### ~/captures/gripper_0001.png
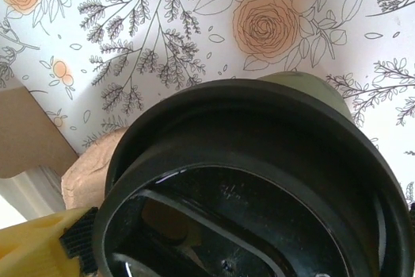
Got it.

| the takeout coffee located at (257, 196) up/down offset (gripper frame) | Up 2.4 centimeters. |
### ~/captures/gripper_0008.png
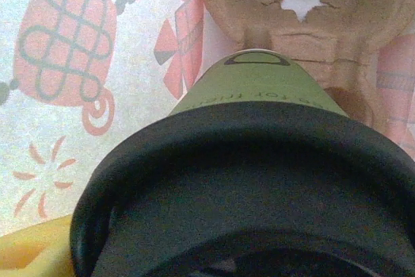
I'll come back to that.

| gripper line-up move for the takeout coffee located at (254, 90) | Left 0.1 centimeters, up 4.2 centimeters. |
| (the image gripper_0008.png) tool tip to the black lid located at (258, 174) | 4.5 centimeters. |
